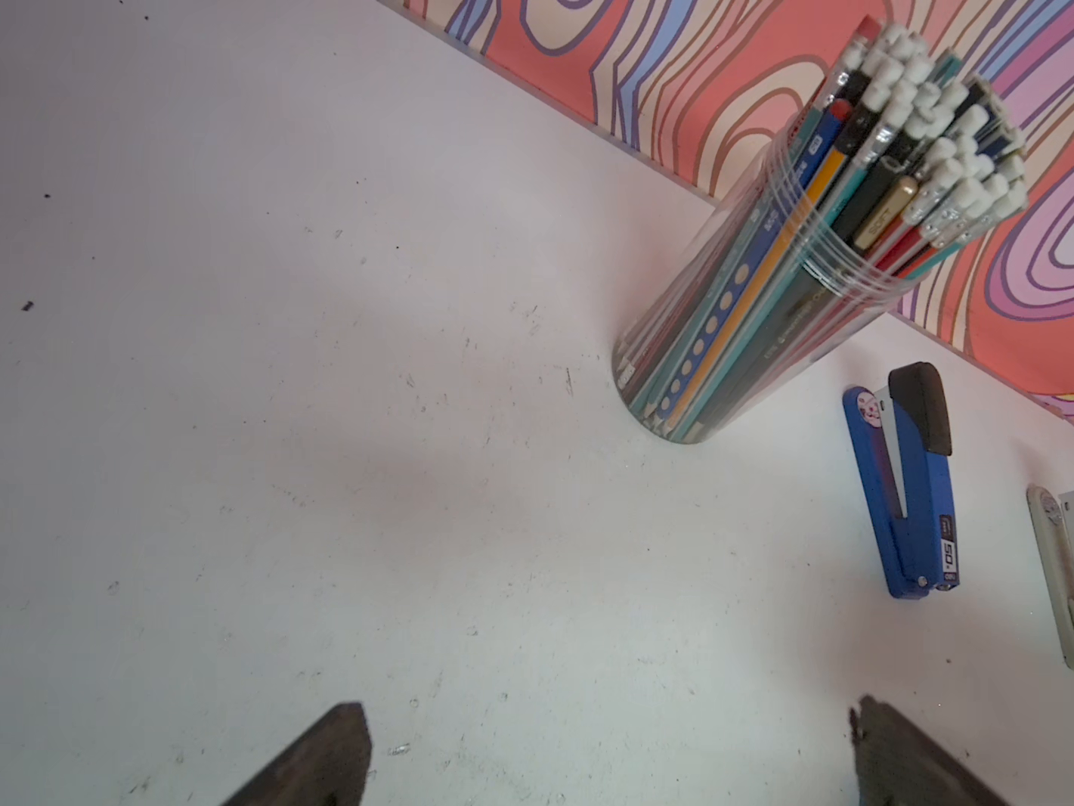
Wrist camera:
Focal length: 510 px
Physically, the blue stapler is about 13.8 centimeters in length.
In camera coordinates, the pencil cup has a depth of 21.0 centimeters.
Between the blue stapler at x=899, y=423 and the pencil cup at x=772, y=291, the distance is 20.4 centimeters.
